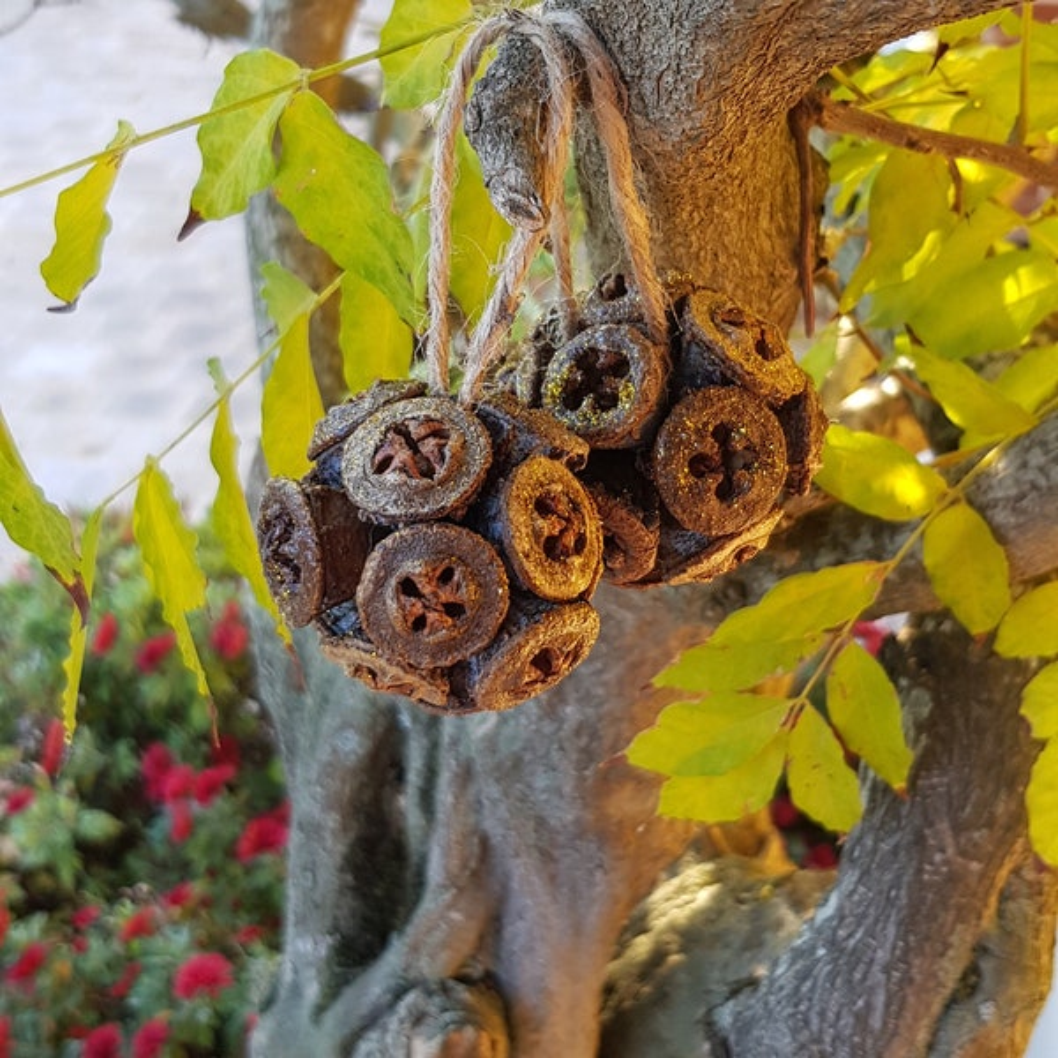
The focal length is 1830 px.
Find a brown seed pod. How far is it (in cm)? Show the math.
Location: (432, 595)
Edge pixels: (364, 625), (501, 565)
Span in the image = √((501 − 364)² + (625 − 565)²) = 150 px
Actual span ≈ 2.2 cm
Distance = focal length × actual span / span in the image = 1830 × 2.2 / 150 = 26.8 cm
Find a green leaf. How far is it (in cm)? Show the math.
Location: (235, 508)
Edge pixels: (210, 364), (288, 642)
Span in the image = √((288 − 210)² + (642 − 364)²) = 289 px
Actual span ≈ 5.3 cm
Distance = focal length × actual span / span in the image = 1830 × 5.3 / 289 = 33.6 cm
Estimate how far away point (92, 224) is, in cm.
30.3
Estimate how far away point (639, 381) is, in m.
0.29
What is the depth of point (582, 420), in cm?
29.1
